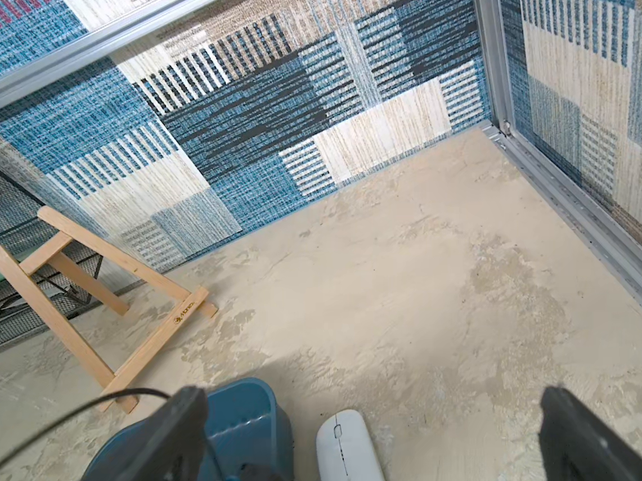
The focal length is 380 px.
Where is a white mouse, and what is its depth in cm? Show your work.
Pixel: (350, 474)
Edges: (320, 480), (380, 469)
Span in the image = √((380 − 320)² + (480 − 469)²) = 61 px
True span ≈ 6.0 cm
Distance from the camera = focal length × true span ÷ span in the image = 380 × 6.0 ÷ 61 = 37.4 cm
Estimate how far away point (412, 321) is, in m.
0.495
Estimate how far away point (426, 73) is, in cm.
68.9
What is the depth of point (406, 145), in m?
0.756
